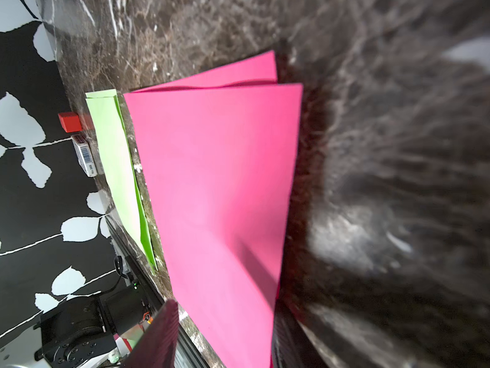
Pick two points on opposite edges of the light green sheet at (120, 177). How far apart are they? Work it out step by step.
True size ≈ 20.5 cm
Opposite edges: (100, 91), (135, 241)
Apparent size = √((135 - 100)² + (241 - 91)²) = 154 px
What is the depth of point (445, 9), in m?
0.038
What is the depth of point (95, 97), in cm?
26.2
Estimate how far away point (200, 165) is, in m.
0.112
